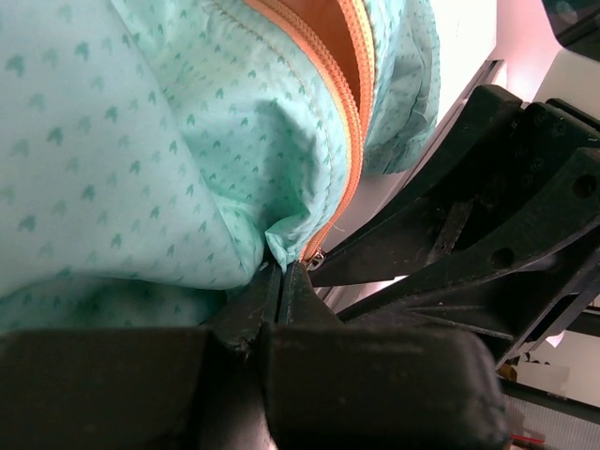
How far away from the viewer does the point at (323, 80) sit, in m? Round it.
0.10 metres

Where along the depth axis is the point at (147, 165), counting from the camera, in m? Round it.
0.07 metres

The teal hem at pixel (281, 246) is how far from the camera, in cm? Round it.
12 centimetres

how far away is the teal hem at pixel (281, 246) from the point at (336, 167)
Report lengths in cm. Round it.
3 centimetres

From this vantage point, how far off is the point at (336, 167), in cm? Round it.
11 centimetres

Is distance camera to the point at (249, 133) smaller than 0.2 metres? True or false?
true

